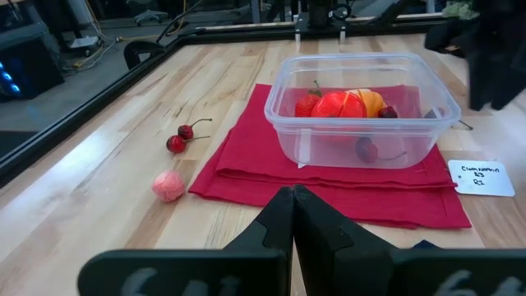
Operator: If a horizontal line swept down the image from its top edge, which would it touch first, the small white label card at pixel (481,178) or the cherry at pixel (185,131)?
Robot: the cherry
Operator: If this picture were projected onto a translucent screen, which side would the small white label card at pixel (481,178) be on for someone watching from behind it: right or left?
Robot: left
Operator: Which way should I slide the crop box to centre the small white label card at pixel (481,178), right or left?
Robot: right
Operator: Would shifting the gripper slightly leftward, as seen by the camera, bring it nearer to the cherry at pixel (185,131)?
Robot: yes
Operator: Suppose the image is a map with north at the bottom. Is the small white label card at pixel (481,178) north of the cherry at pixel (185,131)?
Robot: yes
